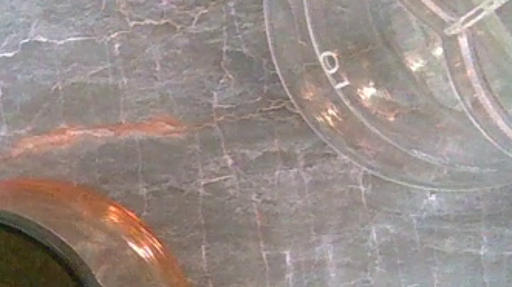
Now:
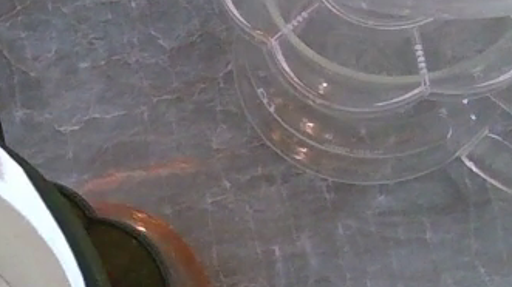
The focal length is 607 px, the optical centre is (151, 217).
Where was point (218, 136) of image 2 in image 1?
[222, 90]
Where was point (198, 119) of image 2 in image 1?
[195, 61]
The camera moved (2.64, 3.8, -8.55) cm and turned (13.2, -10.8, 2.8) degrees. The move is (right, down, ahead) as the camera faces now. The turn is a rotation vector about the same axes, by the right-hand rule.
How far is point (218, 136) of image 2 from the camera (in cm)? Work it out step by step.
Match in image 1: (222, 90)
Lens distortion: small
Without the rotation = (222, 90) rotated by (-13.2, 10.8, -2.8) degrees = (336, 224)
Shift in x = 336 - 218 = 118 px
Pixels from centre = 336 - 151 = 185 px
Depth = (focal length * move right - pixels from centre * move ahead) / shift = (607 * 2.64 - 185 * (-8.55)) / 118 = (1602.48 - (-1581.75)) / 118 = 3184.23 / 118 = 27.0 cm
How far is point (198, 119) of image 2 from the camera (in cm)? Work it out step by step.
Match in image 1: (195, 61)
Lens distortion: small
Without the rotation = (195, 61) rotated by (-13.2, 10.8, -2.8) degrees = (306, 197)
Shift in x = 306 - 198 = 108 px
Pixels from centre = 306 - 151 = 155 px
Depth = (focal length * move right - pixels from centre * move ahead) / shift = (607 * 2.64 - 155 * (-8.55)) / 108 = (1602.48 - (-1325.25)) / 108 = 2927.73 / 108 = 27.1 cm
